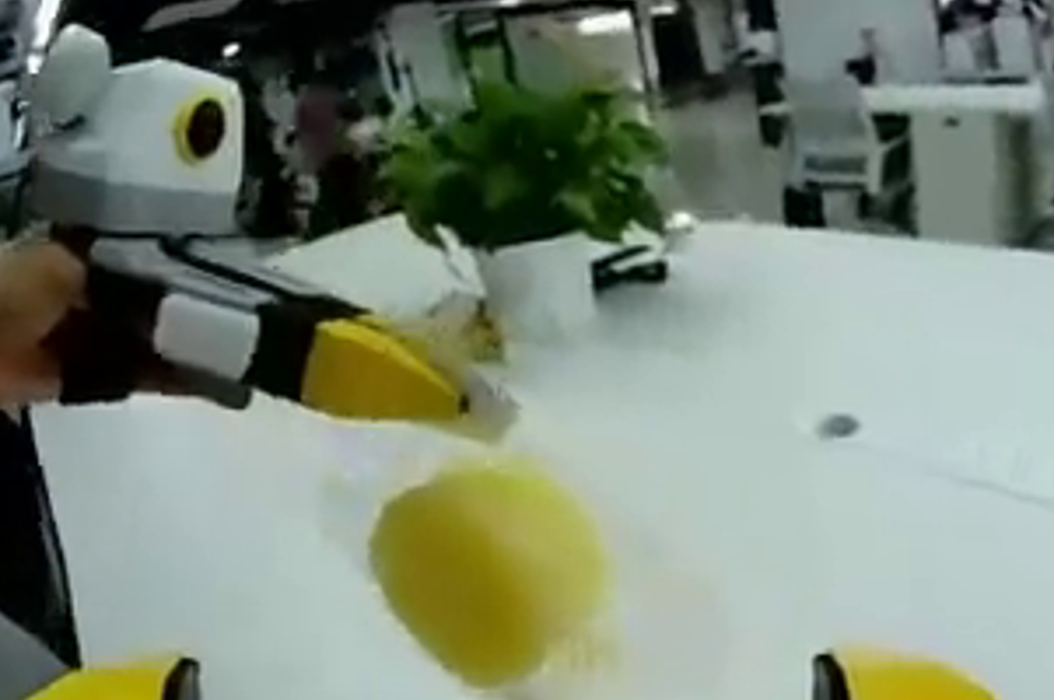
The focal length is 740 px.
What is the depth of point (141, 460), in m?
0.82
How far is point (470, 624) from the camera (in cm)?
22.5
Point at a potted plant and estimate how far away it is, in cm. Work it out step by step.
Location: (534, 176)
Edge pixels: (470, 246), (622, 106)
Apparent size = sqrt((622 - 470)^2 + (246 - 106)^2) = 207 px
Physical size: about 25.3 cm
Distance from the camera = focal length * physical size / apparent size = 740 * 25.3 / 207 = 90.4 cm
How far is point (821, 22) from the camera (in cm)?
459.2
